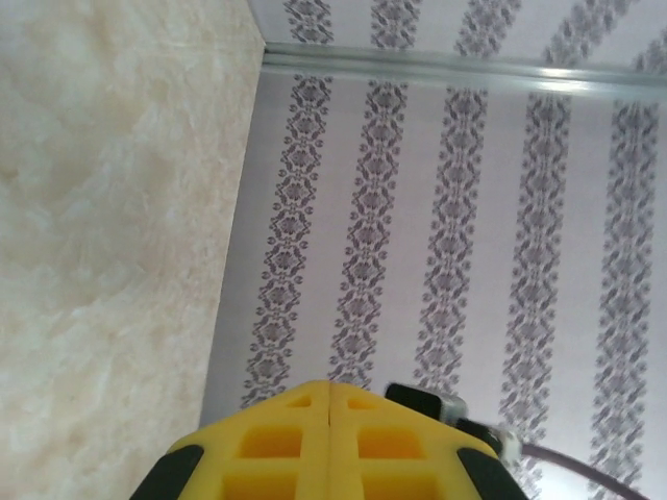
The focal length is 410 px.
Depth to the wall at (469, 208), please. Roughly 67.0 cm
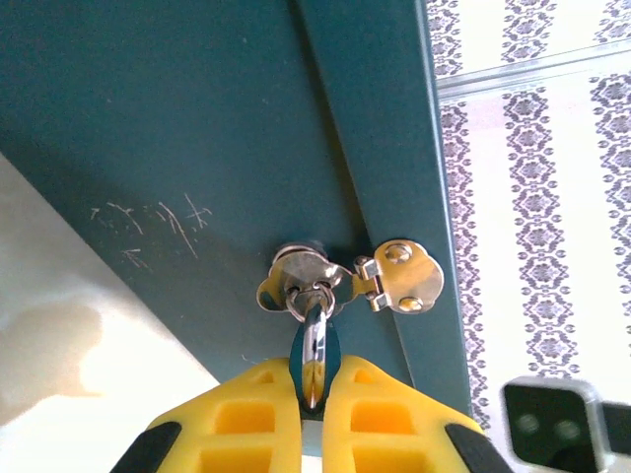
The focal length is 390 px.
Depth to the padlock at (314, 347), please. Roughly 7.6 cm
